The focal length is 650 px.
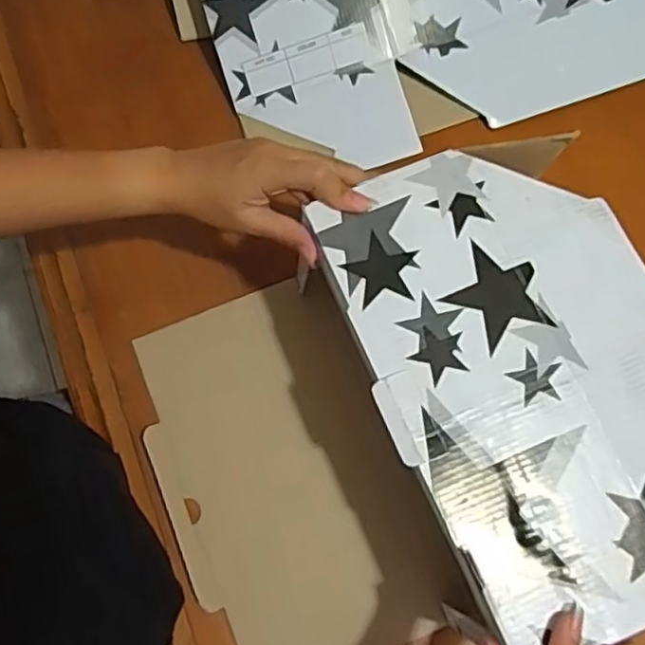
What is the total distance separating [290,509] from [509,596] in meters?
0.18

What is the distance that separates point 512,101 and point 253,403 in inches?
13.30

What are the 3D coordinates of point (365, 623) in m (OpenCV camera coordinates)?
(0.027, 0.210, 0.476)

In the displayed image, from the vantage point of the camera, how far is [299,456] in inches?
19.72

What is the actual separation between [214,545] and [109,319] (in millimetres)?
192

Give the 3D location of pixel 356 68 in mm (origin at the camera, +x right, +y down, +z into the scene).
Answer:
(27, -220, 556)

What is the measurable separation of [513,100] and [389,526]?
1.205 feet

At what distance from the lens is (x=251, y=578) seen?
1.574 ft

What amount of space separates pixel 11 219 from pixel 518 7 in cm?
45.2

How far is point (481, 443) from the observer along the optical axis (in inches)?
14.61

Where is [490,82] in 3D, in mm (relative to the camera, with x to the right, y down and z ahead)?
(141, -207, 567)

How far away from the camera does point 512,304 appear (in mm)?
390

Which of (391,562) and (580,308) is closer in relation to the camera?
(580,308)

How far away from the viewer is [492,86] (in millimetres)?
568

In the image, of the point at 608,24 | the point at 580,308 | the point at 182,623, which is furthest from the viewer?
the point at 608,24

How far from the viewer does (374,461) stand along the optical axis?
19.54 inches

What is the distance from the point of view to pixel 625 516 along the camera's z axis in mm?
367

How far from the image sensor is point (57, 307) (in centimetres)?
51.5

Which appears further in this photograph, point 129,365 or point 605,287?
point 129,365

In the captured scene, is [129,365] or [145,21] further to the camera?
[145,21]

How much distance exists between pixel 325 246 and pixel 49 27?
40.2 cm

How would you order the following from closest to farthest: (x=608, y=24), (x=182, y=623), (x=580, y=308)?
(x=580, y=308)
(x=182, y=623)
(x=608, y=24)

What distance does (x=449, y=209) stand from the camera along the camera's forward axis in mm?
400
